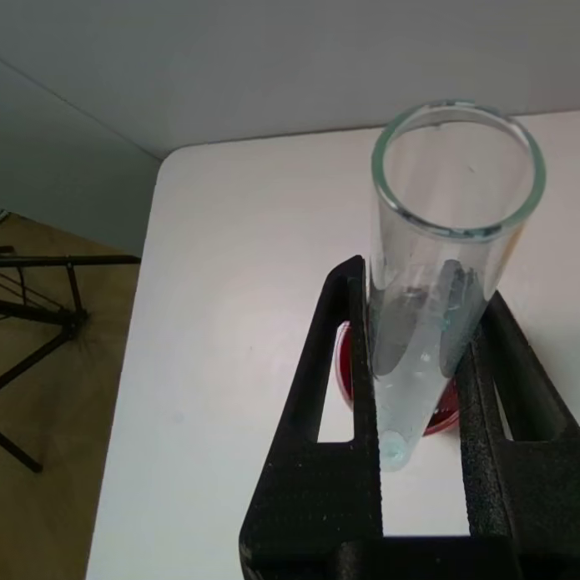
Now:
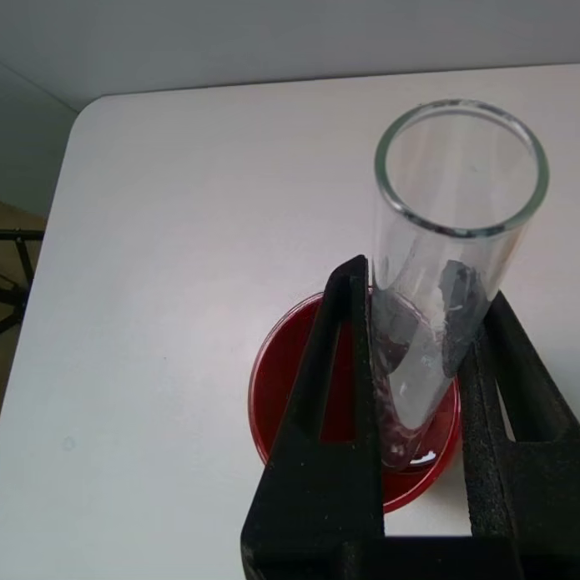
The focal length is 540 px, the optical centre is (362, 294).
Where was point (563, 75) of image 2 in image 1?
[547, 119]
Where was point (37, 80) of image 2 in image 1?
[130, 136]
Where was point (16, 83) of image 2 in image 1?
[112, 139]
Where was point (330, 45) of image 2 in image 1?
[367, 104]
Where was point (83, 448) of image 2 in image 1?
[186, 424]
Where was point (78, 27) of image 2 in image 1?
[174, 99]
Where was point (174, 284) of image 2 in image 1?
[251, 292]
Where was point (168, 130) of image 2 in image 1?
[238, 171]
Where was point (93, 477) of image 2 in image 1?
[196, 446]
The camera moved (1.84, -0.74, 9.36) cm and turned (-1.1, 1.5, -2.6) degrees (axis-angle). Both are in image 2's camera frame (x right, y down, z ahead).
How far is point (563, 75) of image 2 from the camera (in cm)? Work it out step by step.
Match in image 1: (547, 119)
Lens distortion: small
Corrected for the turn = (547, 119) rotated by (1.1, -1.5, 2.6) degrees = (540, 117)
Shift in y = 117 - 75 = 42 px
Pixels from centre = 117 - 294 = -177 px
Depth = (focal length * move down - pixels from centre * move ahead) / shift = (540 * (-0.74) - (-177) * 9.36) / 42 = (-399.6 - (-1656.72)) / 42 = 1257.12 / 42 = 29.9 cm
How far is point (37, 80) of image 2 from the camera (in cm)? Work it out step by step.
Match in image 1: (130, 136)
Lens distortion: small
Corrected for the turn = (130, 136) rotated by (1.1, -1.5, 2.6) degrees = (119, 112)
Shift in x = 119 - 37 = 82 px
Pixels from centre = 119 - 362 = -243 px
Depth = (focal length * move right - pixels from centre * move ahead) / shift = (540 * 1.84 - (-243) * 9.36) / 82 = (993.6 - (-2274.48)) / 82 = 3268.08 / 82 = 39.9 cm
